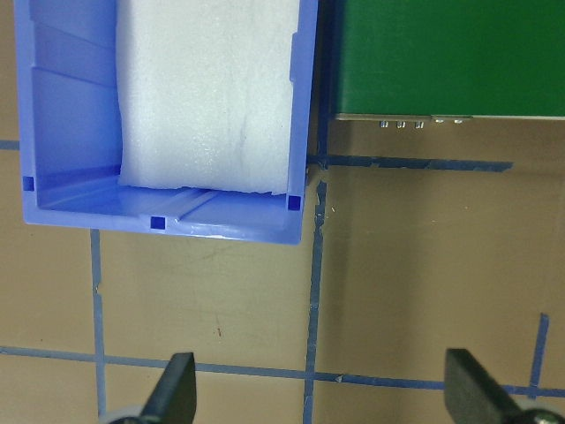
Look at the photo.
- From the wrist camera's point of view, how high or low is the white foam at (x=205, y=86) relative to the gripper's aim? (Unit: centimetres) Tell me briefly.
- 15.3 cm up relative to the gripper axis.
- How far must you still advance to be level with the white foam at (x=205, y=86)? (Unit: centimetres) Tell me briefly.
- Around 24.0 cm to go.
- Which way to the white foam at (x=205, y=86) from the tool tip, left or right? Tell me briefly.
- Left, I think.
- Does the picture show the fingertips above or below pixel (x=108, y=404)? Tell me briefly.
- In the picture, the fingertips are above pixel (x=108, y=404).
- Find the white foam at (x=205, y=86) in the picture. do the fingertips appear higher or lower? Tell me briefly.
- In the picture, the fingertips appear lower than the white foam at (x=205, y=86).
